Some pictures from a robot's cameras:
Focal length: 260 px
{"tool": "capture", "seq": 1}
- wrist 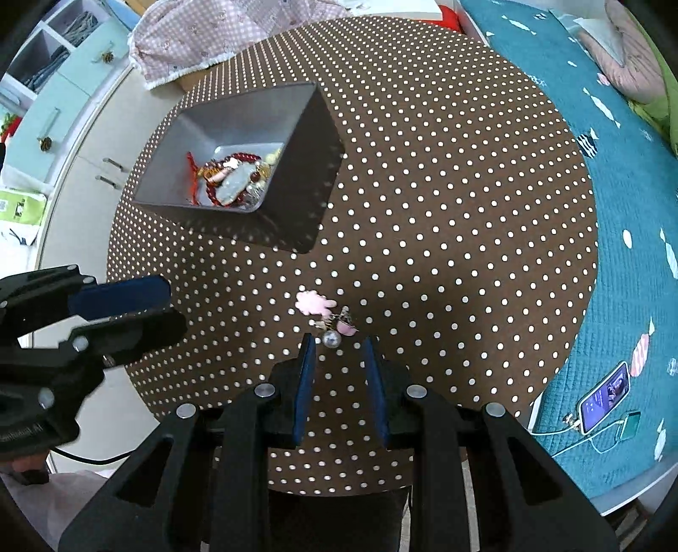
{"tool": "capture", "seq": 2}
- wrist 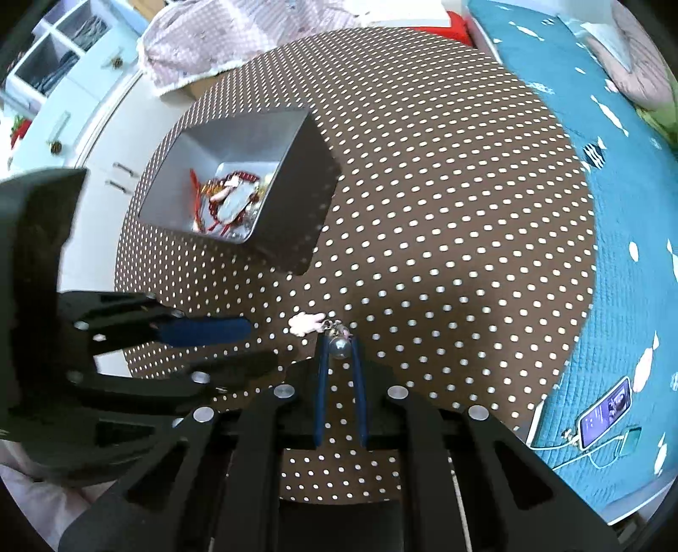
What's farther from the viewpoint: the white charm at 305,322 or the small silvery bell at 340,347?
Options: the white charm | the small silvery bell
the white charm
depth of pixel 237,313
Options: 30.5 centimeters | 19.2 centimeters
19.2 centimeters
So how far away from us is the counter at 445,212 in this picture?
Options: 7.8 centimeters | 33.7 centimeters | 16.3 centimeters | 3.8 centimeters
16.3 centimeters
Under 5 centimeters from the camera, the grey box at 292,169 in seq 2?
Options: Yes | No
No
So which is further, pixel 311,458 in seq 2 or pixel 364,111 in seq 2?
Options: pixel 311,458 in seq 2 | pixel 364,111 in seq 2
pixel 364,111 in seq 2
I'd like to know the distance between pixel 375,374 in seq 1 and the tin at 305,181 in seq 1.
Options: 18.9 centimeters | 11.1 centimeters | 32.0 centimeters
11.1 centimeters
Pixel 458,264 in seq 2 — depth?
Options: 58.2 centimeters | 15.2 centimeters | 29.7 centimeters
15.2 centimeters
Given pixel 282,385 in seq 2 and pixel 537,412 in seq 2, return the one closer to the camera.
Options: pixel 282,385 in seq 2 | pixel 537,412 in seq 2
pixel 282,385 in seq 2
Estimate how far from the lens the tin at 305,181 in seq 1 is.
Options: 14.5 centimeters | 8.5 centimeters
14.5 centimeters
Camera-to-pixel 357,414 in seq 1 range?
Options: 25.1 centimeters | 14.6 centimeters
14.6 centimeters
